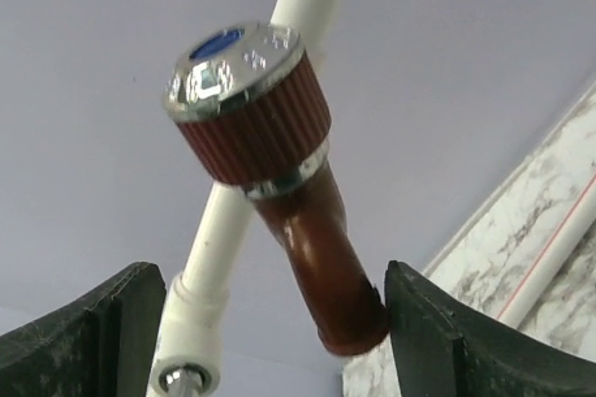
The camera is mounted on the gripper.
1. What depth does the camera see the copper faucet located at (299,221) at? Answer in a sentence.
The scene depth at the copper faucet located at (299,221) is 119 mm.
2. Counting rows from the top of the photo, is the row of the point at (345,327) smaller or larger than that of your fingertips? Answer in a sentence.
The row number is larger for the point at (345,327).
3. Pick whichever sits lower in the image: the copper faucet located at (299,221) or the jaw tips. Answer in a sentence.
In the image, the jaw tips appear lower than the copper faucet located at (299,221).
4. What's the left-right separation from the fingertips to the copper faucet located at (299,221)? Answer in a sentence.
The sideways correction needed to align the end effector with the copper faucet located at (299,221) is 8 mm to the right.
